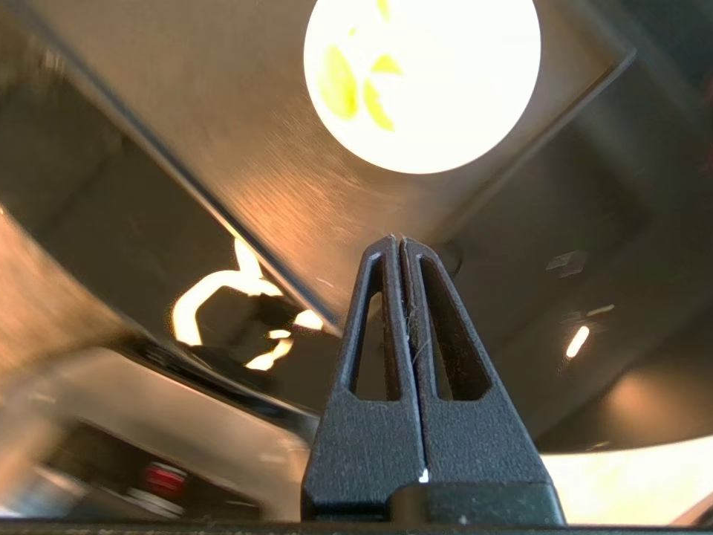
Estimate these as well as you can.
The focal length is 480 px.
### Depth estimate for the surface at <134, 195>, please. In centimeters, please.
Close to 31.6 cm.

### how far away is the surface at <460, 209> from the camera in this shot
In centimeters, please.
Around 30.4 cm.

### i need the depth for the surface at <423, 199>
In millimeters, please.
Around 305 mm.

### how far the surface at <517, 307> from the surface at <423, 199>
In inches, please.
Just about 3.8 in.

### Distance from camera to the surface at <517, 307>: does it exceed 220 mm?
yes

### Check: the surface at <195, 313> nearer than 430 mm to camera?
yes

